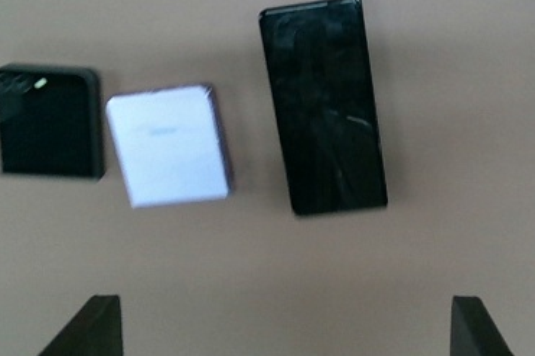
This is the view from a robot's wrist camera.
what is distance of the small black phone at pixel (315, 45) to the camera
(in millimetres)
roughly 381 millimetres
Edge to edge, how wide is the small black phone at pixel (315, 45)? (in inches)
roughly 2.7 inches
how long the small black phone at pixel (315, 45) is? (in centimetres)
roughly 15.3 centimetres
